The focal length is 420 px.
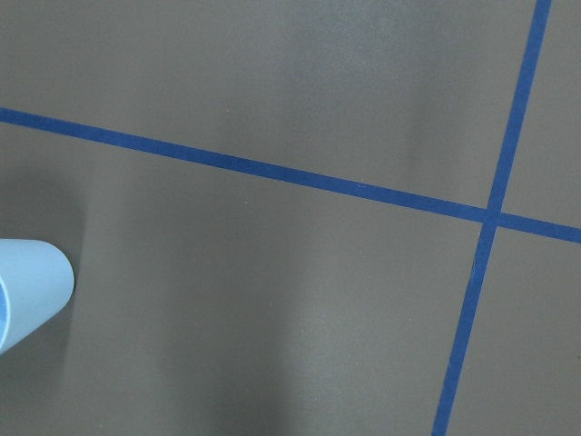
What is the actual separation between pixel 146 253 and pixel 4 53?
17.5cm

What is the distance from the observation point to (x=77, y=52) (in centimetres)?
29.5

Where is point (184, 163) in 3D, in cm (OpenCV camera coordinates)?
(-7.5, -3.8, 29.6)

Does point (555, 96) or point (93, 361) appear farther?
point (93, 361)

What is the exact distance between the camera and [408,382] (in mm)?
300

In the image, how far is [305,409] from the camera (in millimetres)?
303

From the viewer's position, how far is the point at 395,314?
0.975 feet

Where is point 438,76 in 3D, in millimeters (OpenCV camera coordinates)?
(101, -96, 287)

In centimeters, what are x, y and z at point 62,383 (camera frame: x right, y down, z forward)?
(-16.9, 12.4, 30.9)

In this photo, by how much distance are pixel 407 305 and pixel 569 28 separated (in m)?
0.219

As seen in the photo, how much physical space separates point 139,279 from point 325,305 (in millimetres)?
135

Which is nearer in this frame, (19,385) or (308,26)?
(308,26)

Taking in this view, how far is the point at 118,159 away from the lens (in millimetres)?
298

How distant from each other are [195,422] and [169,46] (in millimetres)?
271

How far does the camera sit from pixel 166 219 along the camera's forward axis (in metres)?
0.299

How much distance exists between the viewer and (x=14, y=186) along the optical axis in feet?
0.991

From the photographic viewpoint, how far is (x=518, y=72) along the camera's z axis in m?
0.285

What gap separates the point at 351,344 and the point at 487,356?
0.097m

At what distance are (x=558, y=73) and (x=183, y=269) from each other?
293 millimetres

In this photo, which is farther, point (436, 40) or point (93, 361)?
point (93, 361)

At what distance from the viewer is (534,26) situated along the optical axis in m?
0.283
